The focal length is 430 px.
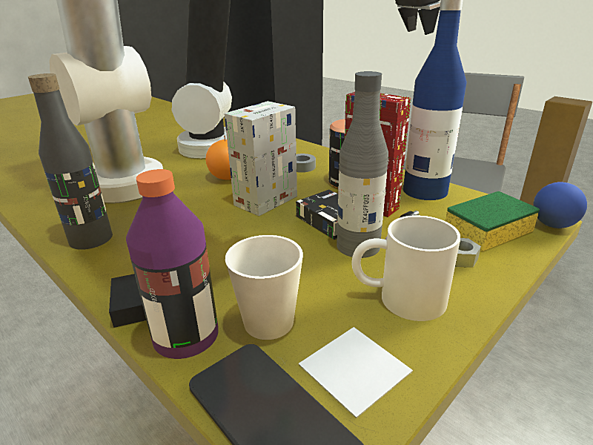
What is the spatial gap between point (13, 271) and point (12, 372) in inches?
28.60

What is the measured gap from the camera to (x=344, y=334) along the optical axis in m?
0.444

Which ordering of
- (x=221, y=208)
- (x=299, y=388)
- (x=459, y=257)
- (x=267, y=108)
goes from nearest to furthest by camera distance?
(x=299, y=388) → (x=459, y=257) → (x=267, y=108) → (x=221, y=208)

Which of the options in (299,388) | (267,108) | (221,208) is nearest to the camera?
(299,388)

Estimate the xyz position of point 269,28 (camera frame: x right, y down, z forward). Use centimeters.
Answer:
(-13.2, -94.6, 208.1)

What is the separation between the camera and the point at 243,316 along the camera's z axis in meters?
0.438

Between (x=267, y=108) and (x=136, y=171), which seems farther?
(x=136, y=171)

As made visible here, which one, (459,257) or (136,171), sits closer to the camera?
(459,257)

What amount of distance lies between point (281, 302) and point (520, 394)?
135.5cm

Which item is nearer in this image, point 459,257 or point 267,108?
point 459,257

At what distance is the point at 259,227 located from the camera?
64.8 centimetres

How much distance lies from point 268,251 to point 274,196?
0.795 feet

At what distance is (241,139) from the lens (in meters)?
0.634

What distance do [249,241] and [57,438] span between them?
4.209ft

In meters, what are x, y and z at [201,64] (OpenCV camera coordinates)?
(-0.185, -0.309, 0.833)

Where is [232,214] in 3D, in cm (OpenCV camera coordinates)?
(-10.3, -1.3, 68.5)

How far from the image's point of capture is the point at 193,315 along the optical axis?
40.5 centimetres

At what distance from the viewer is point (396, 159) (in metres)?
0.628

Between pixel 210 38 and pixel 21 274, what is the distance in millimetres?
1832

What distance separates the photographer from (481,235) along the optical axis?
568mm

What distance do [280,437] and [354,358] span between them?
111mm

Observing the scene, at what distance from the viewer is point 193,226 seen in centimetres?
38.1

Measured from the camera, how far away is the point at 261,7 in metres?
2.069
